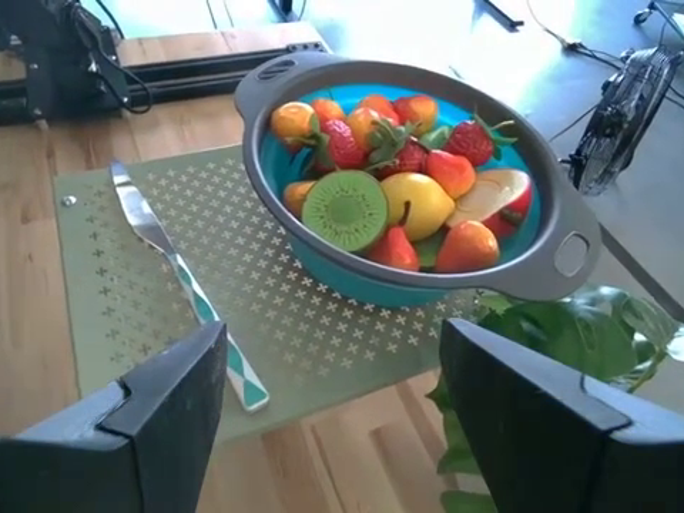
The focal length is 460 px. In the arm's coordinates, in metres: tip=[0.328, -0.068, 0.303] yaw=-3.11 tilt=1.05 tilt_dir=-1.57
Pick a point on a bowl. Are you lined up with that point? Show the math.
Bowl: at (547, 261)
Spot straight below the gripper: below the picture
Gap right in the picture ≈ 0.123 m
Gap up in the picture ≈ 0.097 m
Picture right, in the arm's axes = (cos(yaw), sin(yaw)) = (cos(-3.11), sin(-3.11)) = (-1.000, -0.032)
Picture up, in the arm's axes = (-sin(yaw), cos(yaw)) = (0.032, -1.000)
Move = gap right * picture right + gap up * picture up = 0.123 * (-1.000, -0.032) + 0.097 * (0.032, -1.000) = (-0.120, -0.101) m
New position = tip + move = (0.328, -0.068) + (-0.120, -0.101) = (0.208, -0.169) m
Length of the move = sqrt((-0.120)^2 + (-0.101)^2) = 0.157 m
Lined up (within 0.02 m)? 0.157 >= 0.02, so no
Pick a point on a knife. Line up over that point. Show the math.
Knife: at (141, 218)
Spot straight below the gripper: below the picture
Gap right in the picture ≈ -0.117 m
Gap up in the picture ≈ 0.176 m
Picture right, in the arm's axes = (cos(yaw), sin(yaw)) = (cos(-3.11), sin(-3.11)) = (-1.000, -0.032)
Picture up, in the arm's axes = (-sin(yaw), cos(yaw)) = (0.032, -1.000)
Move = gap right * picture right + gap up * picture up = -0.117 * (-1.000, -0.032) + 0.176 * (0.032, -1.000) = (0.123, -0.172) m
New position = tip + move = (0.328, -0.068) + (0.123, -0.172) = (0.451, -0.240) m
Length of the move = sqrt(0.123^2 + (-0.172)^2) = 0.211 m
Lined up before the move (within 0.02 m)? 0.211 >= 0.02, so no
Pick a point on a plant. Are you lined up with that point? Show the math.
Plant: at (604, 332)
Spot straight below the gripper: below the picture
Gap right in the picture ≈ 0.148 m
Gap up in the picture ≈ 0.063 m
Picture right, in the arm's axes = (cos(yaw), sin(yaw)) = (cos(-3.11), sin(-3.11)) = (-1.000, -0.032)
Picture up, in the arm's axes = (-sin(yaw), cos(yaw)) = (0.032, -1.000)
Move = gap right * picture right + gap up * picture up = 0.148 * (-1.000, -0.032) + 0.063 * (0.032, -1.000) = (-0.146, -0.068) m
New position = tip + move = (0.328, -0.068) + (-0.146, -0.068) = (0.182, -0.136) m
Length of the move = sqrt((-0.146)^2 + (-0.068)^2) = 0.161 m
Lined up (within 0.02 m)? 0.161 >= 0.02, so no
